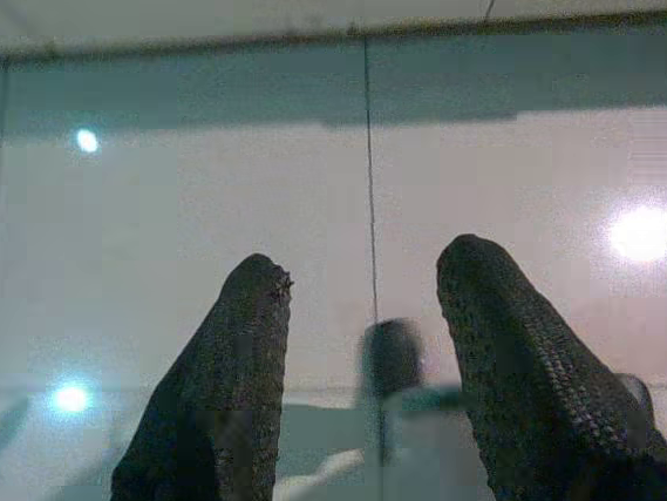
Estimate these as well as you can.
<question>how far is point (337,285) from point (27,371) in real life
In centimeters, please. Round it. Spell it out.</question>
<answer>Forty-four centimetres.</answer>
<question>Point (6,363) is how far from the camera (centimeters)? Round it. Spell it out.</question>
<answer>Sixty-six centimetres.</answer>
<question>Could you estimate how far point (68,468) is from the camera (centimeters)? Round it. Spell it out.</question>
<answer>Sixty-three centimetres.</answer>
